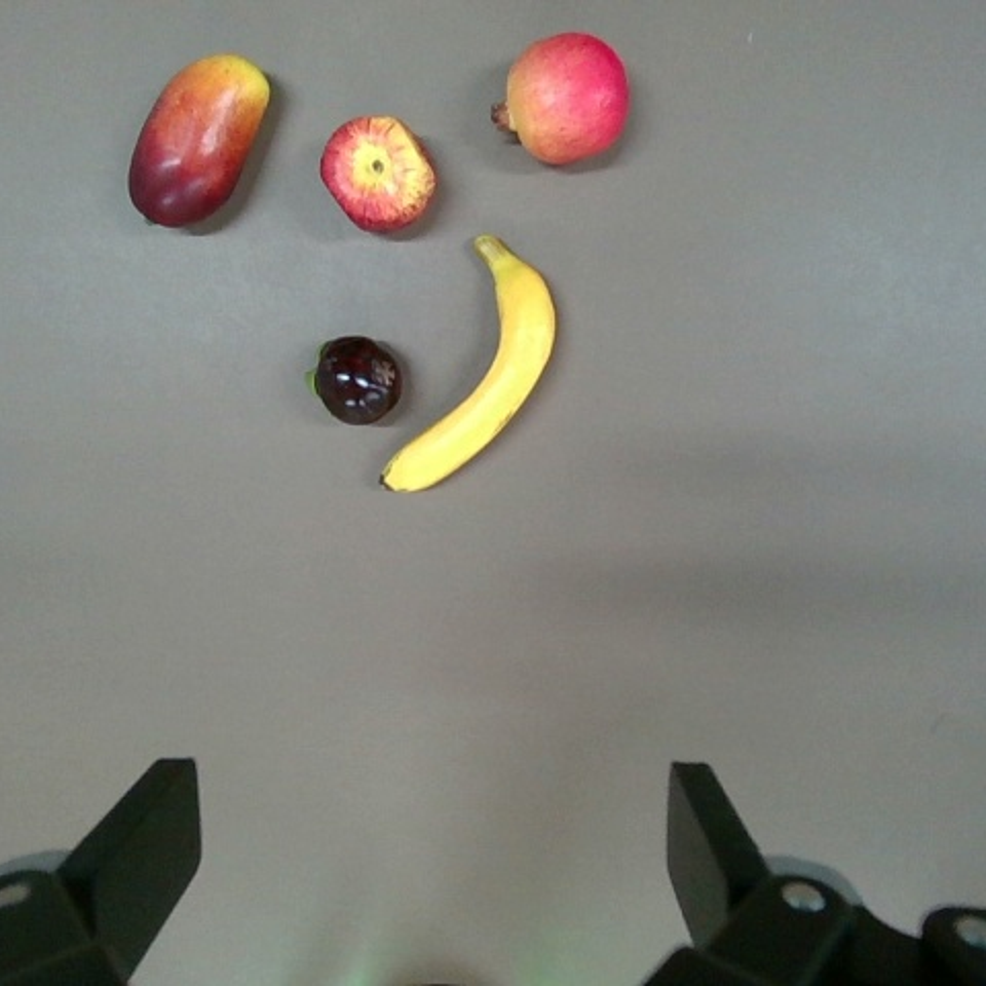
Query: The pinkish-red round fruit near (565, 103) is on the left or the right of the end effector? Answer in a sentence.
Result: From the hand's current position, the pinkish-red round fruit near (565, 103) is to the right.
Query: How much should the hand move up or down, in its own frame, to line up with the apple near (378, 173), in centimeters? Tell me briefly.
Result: It's 23.8 centimeters up in the gripper's frame.
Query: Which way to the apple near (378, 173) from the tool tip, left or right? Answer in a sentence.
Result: With the gripper as reference, the apple near (378, 173) sits to the left.
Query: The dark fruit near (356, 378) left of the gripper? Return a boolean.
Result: True
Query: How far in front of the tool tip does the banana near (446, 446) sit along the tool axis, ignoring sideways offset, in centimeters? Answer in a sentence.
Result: The approach-axis offset between the TCP and the banana near (446, 446) is 40.1 centimeters.
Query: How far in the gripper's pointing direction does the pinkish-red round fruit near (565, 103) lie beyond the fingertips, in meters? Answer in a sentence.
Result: Counting only the direction the gripper points, the pinkish-red round fruit near (565, 103) is ahead of the jaw tips by 0.341 meters.
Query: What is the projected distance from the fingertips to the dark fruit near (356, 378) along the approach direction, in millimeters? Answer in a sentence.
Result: The along-axis distance from the fingertips to the dark fruit near (356, 378) works out to 382 millimeters.
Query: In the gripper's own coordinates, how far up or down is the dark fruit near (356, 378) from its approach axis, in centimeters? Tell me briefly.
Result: Move 11.2 centimeters up.
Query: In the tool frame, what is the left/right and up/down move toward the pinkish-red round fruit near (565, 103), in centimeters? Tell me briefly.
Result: Shift 6.0 centimeters right and 27.5 centimeters up.
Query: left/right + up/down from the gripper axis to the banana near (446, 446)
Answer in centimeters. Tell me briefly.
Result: You'd move 1.6 centimeters left and 6.6 centimeters up.
